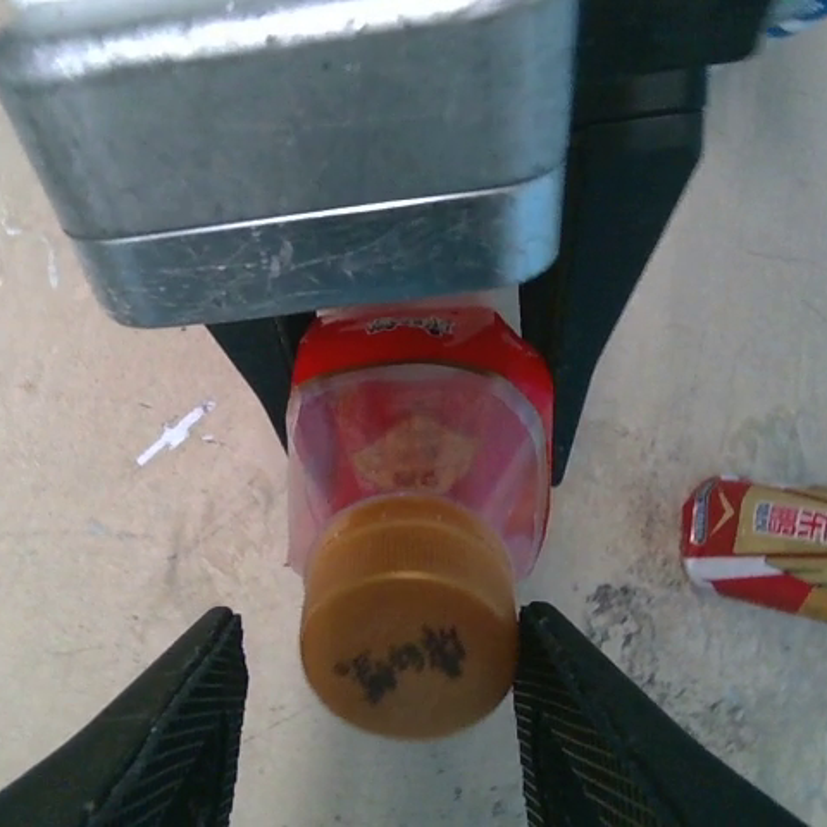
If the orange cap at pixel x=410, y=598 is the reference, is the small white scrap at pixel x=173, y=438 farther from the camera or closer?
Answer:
farther
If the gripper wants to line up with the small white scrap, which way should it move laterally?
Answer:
left
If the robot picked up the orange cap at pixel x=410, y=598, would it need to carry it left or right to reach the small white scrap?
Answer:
left
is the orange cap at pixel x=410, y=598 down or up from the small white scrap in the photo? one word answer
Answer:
down
